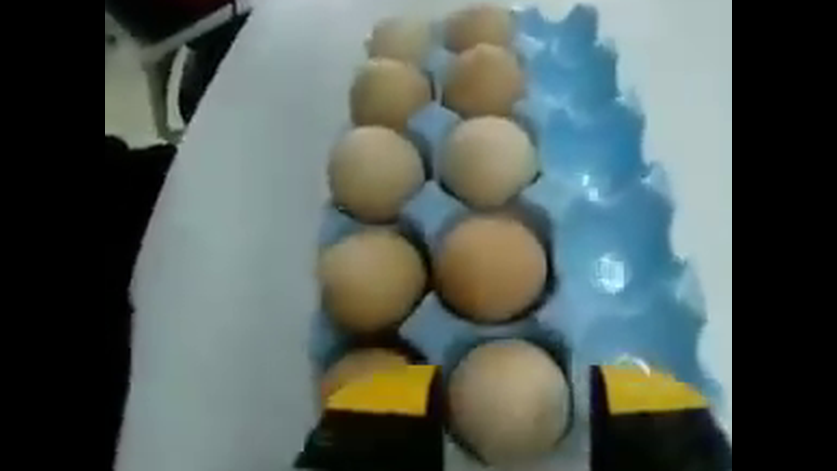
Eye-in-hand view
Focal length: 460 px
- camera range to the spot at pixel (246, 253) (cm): 23.6
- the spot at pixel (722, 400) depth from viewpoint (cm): 12.3
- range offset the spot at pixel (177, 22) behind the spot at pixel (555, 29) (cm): 43.8
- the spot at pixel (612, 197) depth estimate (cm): 16.9
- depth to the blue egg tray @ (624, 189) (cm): 16.7
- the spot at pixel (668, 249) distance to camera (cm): 15.2
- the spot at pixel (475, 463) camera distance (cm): 13.4
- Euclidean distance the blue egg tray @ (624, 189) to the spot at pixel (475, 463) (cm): 11.9
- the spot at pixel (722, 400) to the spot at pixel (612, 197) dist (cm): 9.1
